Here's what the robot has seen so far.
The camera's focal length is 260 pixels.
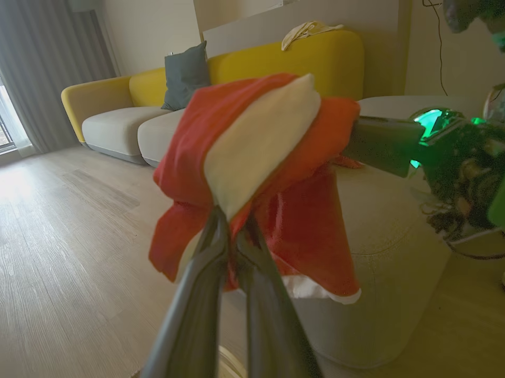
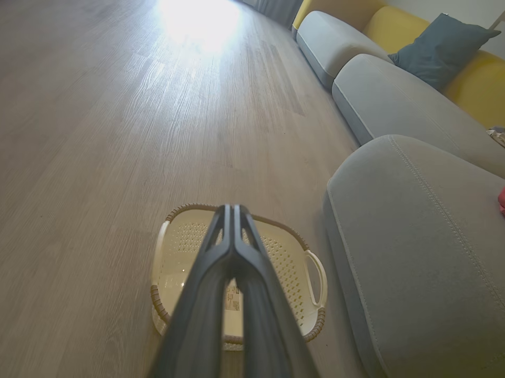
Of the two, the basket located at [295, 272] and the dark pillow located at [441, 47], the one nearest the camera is the basket.
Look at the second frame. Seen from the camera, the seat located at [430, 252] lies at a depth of 0.46 meters.
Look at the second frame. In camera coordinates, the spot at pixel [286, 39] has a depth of 2.44 meters.
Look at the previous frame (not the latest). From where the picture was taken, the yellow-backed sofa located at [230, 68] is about 1.61 meters away.
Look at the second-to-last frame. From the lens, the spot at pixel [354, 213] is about 0.43 meters away.
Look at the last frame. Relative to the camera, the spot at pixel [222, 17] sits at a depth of 2.13 meters.
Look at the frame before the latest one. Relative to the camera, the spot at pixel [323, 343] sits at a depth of 0.46 meters.
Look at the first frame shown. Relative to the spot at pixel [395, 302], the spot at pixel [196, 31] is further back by 1.64 meters.
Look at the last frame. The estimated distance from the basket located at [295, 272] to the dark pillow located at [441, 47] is 1.71 meters.
